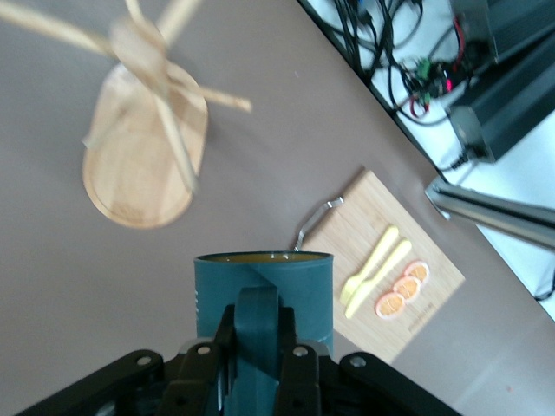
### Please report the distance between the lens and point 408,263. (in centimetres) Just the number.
60.6

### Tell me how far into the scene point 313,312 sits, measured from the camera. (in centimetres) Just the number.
16.7

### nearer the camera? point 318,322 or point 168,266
point 318,322

